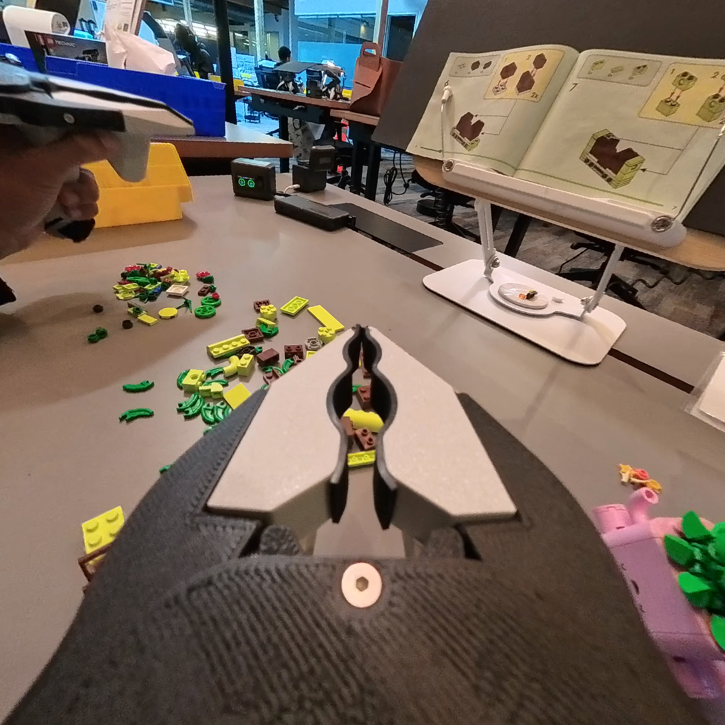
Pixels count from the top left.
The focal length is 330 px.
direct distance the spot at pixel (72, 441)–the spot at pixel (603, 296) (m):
0.61
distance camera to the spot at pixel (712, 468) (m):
0.25
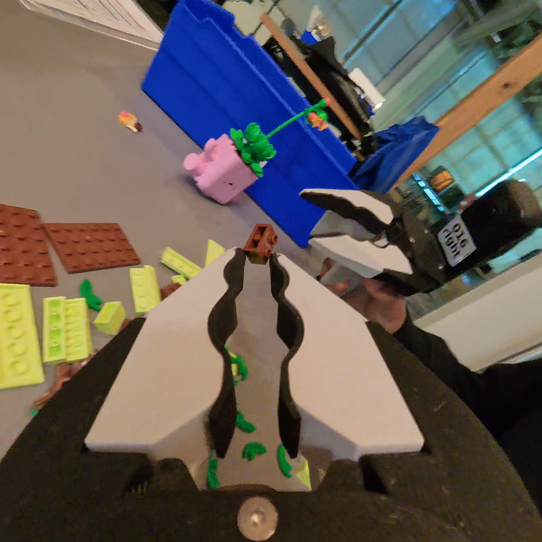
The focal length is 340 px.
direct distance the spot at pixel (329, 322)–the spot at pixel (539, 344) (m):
3.54
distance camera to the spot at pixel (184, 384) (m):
0.07
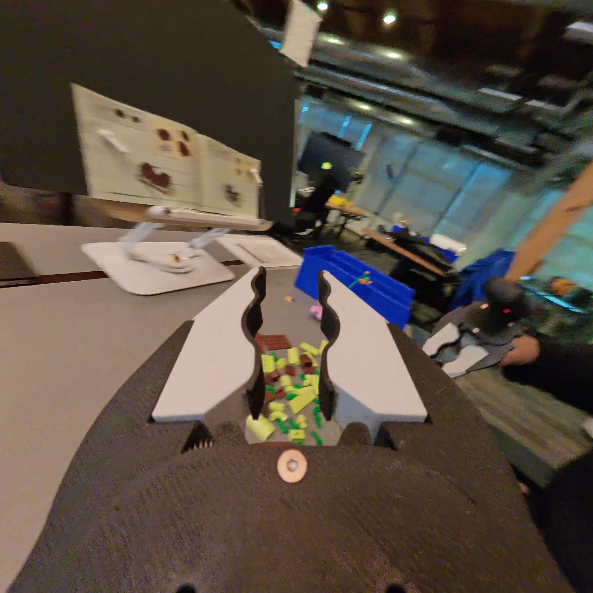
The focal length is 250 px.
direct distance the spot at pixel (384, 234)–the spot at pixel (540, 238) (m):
1.40
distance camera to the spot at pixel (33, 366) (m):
0.23
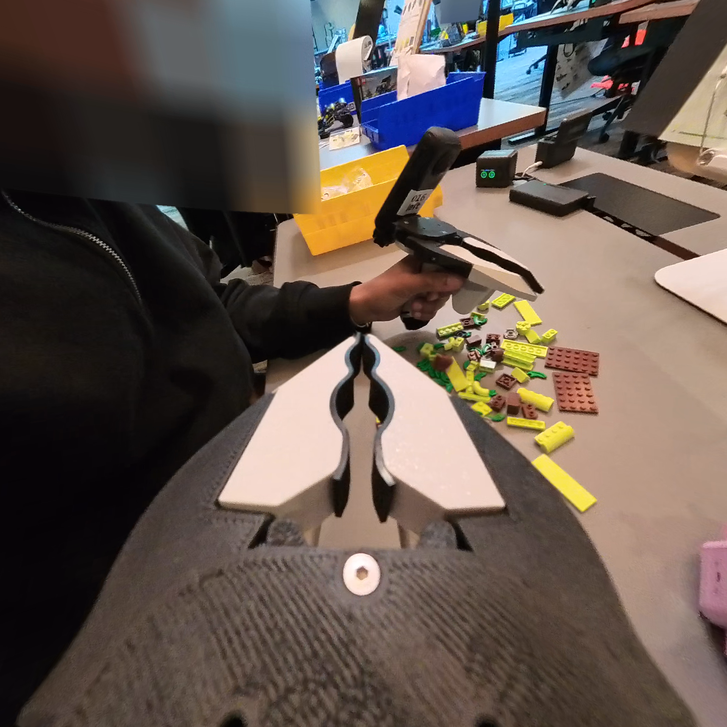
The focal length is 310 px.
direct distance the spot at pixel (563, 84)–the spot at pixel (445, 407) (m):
4.06
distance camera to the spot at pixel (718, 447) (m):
0.25
